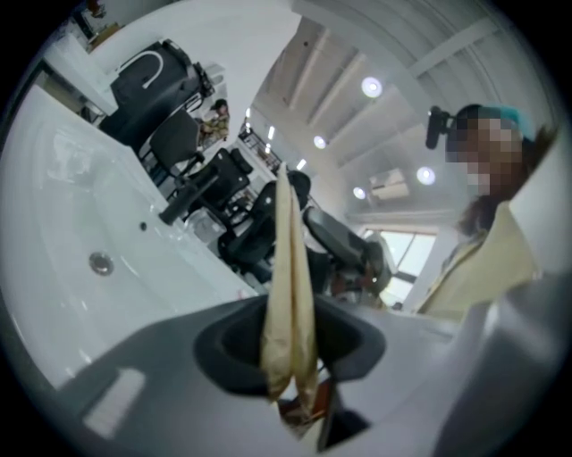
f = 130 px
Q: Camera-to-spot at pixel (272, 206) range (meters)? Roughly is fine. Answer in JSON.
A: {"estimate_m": 1.0}
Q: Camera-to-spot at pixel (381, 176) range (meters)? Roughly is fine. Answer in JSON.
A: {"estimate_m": 4.2}
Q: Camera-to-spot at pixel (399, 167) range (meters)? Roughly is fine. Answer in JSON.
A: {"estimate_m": 3.8}
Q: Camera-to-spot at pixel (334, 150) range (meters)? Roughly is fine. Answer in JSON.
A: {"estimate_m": 5.9}
